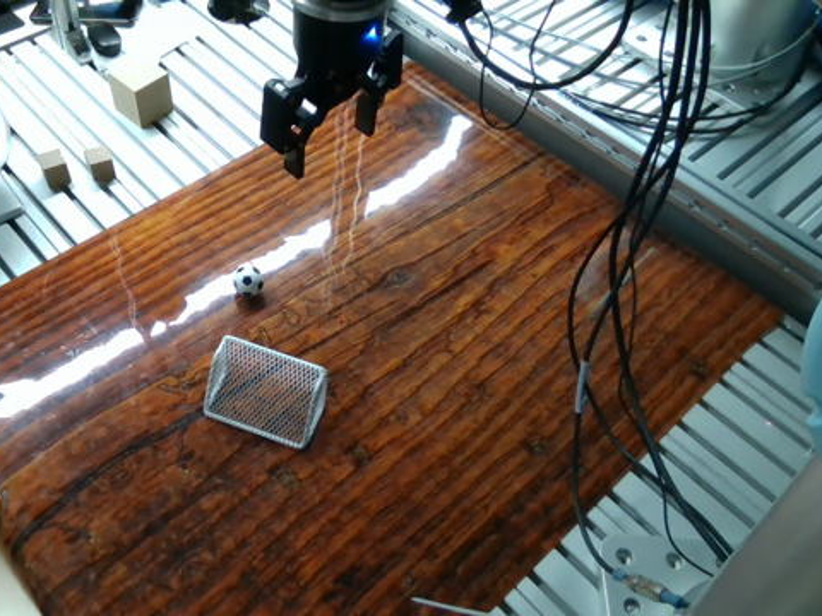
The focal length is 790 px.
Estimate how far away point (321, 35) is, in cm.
61.1
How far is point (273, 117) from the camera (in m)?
0.655
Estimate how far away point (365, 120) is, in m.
0.750
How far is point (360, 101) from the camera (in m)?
0.742
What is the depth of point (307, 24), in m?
0.613
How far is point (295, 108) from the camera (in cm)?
67.9
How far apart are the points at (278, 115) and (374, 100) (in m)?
0.122
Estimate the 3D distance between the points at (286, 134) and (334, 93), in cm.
5.3
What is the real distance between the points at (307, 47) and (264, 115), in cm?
6.8
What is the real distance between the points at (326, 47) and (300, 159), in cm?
11.4
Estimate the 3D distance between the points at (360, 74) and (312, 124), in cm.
5.8
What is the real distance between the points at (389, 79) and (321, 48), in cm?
12.0
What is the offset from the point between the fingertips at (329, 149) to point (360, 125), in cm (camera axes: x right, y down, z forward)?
3.0, -2.6, 1.7
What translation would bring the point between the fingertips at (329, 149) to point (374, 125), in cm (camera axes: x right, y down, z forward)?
4.2, -2.4, 0.5
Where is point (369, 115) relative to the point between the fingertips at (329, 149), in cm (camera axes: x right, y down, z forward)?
3.7, -3.2, -0.1
